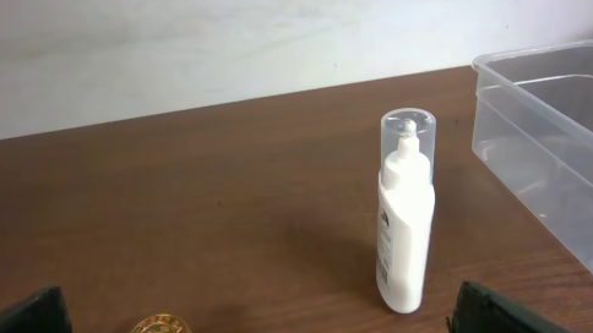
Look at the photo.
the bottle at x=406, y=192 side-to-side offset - 81 mm to the right
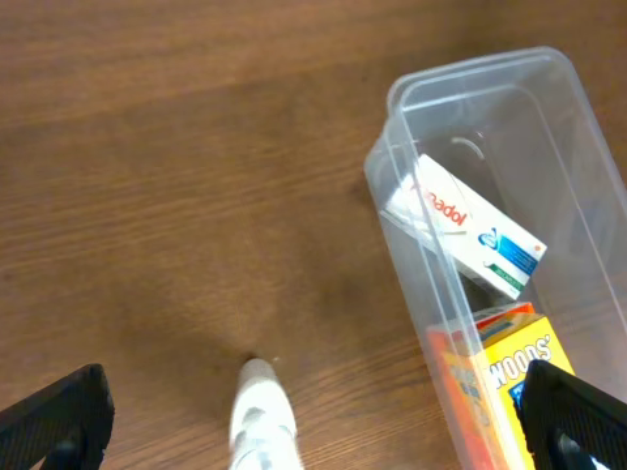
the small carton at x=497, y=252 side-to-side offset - 135 mm to the right
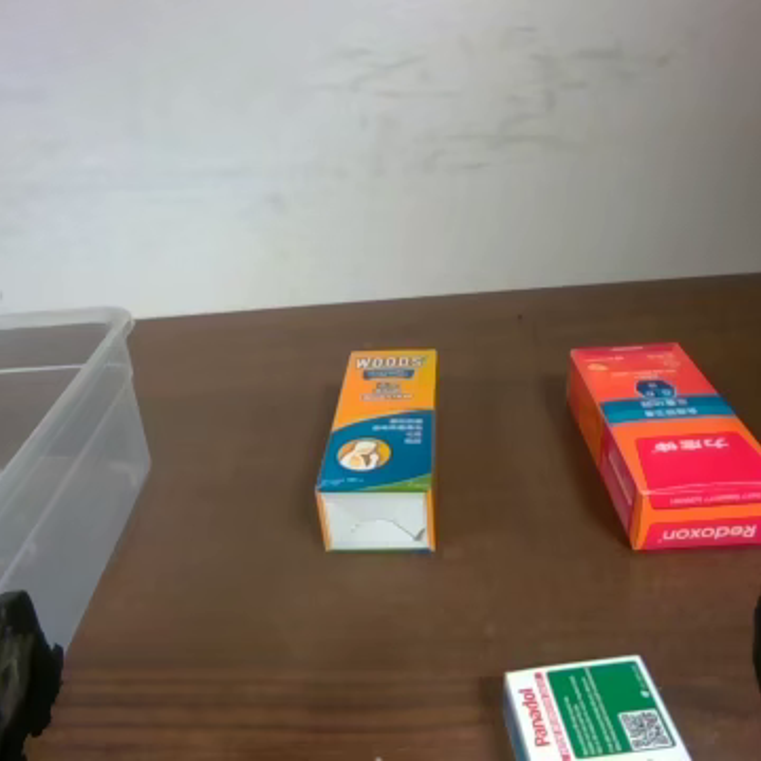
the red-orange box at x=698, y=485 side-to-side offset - 149 mm to the right
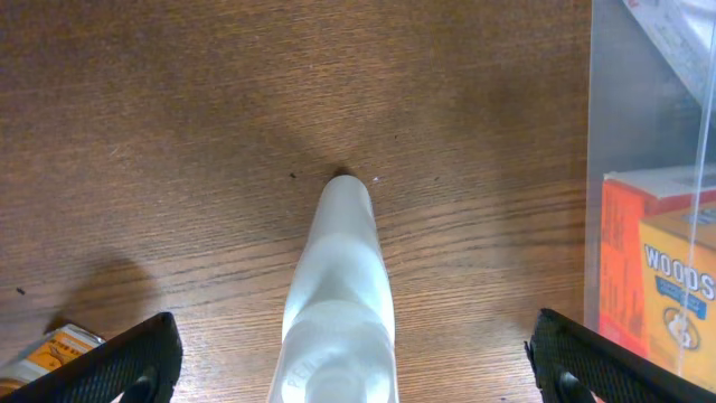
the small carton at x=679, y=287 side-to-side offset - 124 mm to the right
